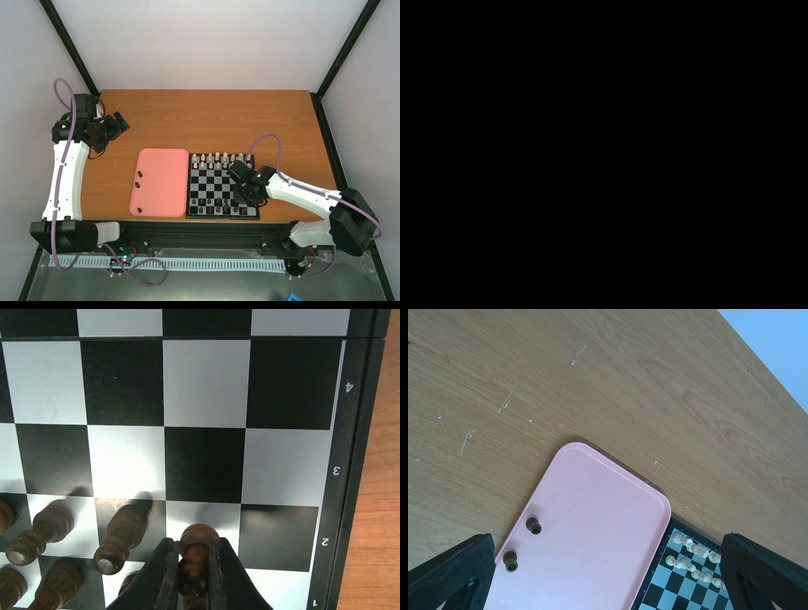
What is the distance between the camera and the dark brown pawn at pixel (x=196, y=554)?
Answer: Somewhere near 9.1 centimetres.
Distance, the dark brown pawn at pixel (x=196, y=554) to point (x=133, y=462)?
Answer: Looks like 4.5 centimetres.
Tell me the distance from the viewpoint to point (x=133, y=462).
Answer: About 11.3 centimetres from the camera.
how far behind point (x=150, y=380), depth-wise, is point (x=86, y=574)?
Answer: By about 2.7 centimetres.
How much distance separates the camera from point (x=314, y=488)?
Answer: 11.2 centimetres or so.
Please tell me the depth of point (x=309, y=442) as seen from the camera.
Answer: About 10.6 centimetres.
Camera distance of point (x=120, y=491)?
Answer: Its depth is about 11.7 centimetres.
Estimate the distance from the camera to point (x=185, y=524).
Answer: It's 12.0 centimetres away.
